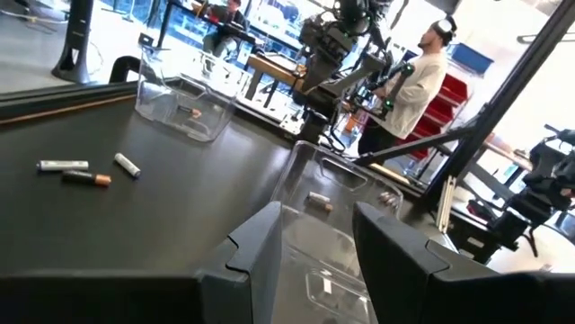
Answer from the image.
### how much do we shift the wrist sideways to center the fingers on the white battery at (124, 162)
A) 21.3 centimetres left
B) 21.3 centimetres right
A)

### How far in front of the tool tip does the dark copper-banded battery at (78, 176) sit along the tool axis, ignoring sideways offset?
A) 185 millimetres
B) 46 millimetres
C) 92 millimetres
A)

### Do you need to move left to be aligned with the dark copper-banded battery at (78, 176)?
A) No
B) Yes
B)

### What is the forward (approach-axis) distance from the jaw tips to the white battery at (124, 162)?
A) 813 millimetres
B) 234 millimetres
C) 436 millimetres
B)

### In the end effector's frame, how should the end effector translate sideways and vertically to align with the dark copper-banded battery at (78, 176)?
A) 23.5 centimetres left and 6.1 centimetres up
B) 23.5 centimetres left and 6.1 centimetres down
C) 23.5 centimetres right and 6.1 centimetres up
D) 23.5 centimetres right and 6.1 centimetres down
B)

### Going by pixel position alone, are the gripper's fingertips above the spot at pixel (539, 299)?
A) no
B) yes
B)

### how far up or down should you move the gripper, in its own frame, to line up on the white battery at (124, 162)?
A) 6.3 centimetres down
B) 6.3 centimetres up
A)

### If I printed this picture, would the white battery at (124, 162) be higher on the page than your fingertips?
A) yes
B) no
A)

